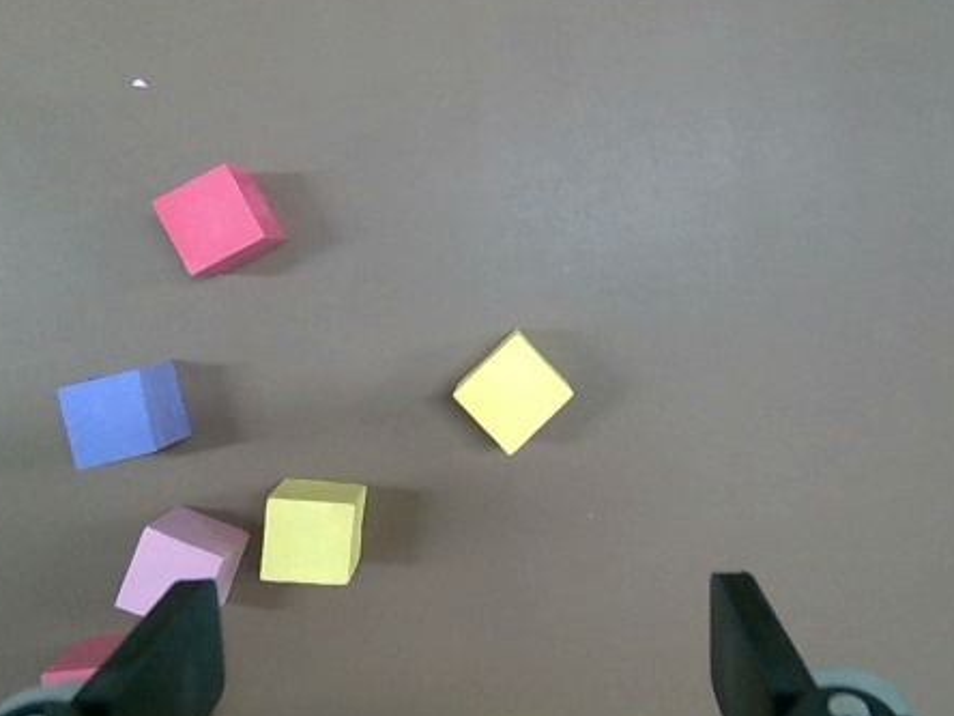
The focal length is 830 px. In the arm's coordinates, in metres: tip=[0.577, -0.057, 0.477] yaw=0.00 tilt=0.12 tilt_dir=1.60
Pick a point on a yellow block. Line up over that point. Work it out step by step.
Yellow block: at (510, 392)
Spot straight below the gripper: (505, 370)
Offset right in the image ≈ 0.003 m
Offset up in the image ≈ -0.015 m
Image right, in the arm's axes = (cos(yaw), sin(yaw)) = (cos(0.00), sin(0.00)) = (1.000, 0.000)
Image up, in the arm's axes = (-sin(yaw), cos(yaw)) = (0.000, 1.000)
Move = offset right · image right + offset up · image up = 0.003 · (1.000, 0.000) + (-0.015) · (0.000, 1.000) = (0.003, -0.015) m
Goal = tip + move = (0.577, -0.057) + (0.003, -0.015) = (0.580, -0.072) m
Length of the move = √(0.003² + (-0.015)²) = 0.015 m
Lined up before moving (within 0.02 m)? 0.015 < 0.02, so yes
